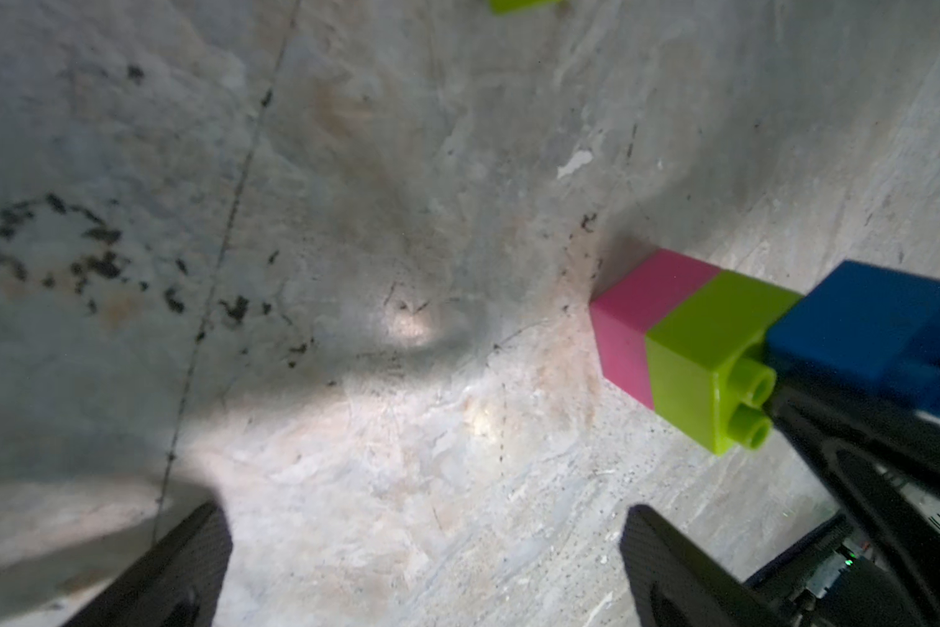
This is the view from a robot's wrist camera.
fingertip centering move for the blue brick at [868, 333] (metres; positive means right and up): 0.102, 0.035
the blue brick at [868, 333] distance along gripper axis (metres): 0.018
